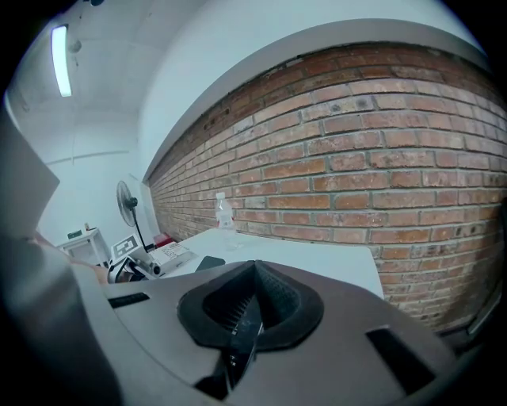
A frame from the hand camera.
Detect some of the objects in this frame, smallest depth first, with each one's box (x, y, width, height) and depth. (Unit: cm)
- white box: [150, 243, 45, 34], 36.9 cm
- clear plastic bottle: [215, 193, 22, 56], 42.6 cm
- red box: [154, 232, 20, 16], 122.8 cm

